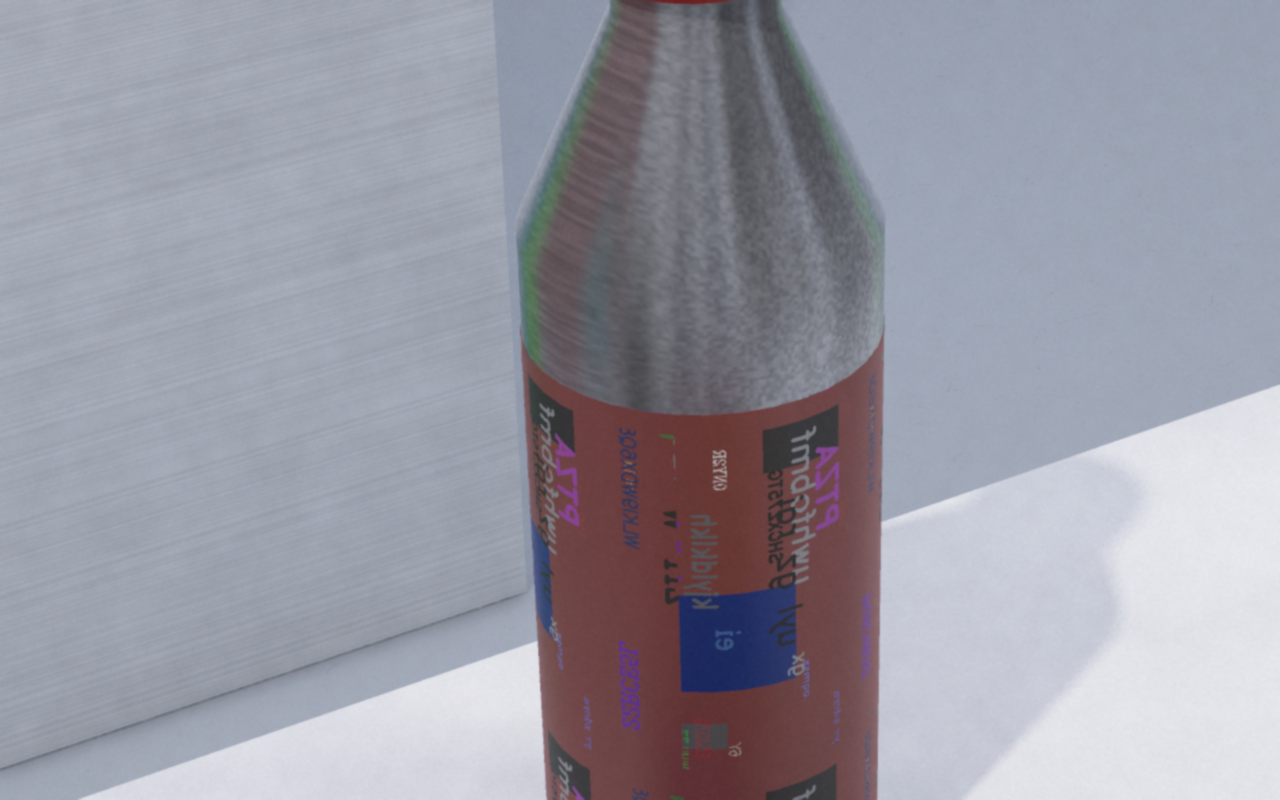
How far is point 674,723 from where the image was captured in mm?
489

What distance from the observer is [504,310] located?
1.767 metres

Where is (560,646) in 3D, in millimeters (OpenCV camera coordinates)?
(-13, 40, 497)

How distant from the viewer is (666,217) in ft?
1.471

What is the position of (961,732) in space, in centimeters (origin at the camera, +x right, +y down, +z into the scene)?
(6.0, 6.2, 56.9)

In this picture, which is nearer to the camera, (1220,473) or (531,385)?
(531,385)

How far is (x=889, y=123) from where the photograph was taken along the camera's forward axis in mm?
2430

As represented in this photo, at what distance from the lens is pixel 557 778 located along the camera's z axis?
0.515m

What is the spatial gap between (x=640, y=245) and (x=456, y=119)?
125.3cm

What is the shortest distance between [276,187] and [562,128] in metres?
1.208

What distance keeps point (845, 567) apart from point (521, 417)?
1575mm

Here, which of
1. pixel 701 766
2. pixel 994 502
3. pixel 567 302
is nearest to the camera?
pixel 567 302

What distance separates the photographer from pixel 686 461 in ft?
1.520

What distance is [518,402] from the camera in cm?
207.3

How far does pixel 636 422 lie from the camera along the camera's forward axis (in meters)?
0.462

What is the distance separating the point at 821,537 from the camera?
47.8 centimetres

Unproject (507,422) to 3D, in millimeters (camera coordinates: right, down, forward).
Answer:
(-79, 13, 1805)

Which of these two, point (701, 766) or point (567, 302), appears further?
point (701, 766)

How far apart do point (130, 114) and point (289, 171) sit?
10.2 centimetres

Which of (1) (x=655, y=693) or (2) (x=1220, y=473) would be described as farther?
(2) (x=1220, y=473)

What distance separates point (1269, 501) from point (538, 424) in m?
0.215

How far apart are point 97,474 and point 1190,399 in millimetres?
771

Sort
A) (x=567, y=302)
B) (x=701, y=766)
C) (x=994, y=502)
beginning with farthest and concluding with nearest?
(x=994, y=502) > (x=701, y=766) > (x=567, y=302)
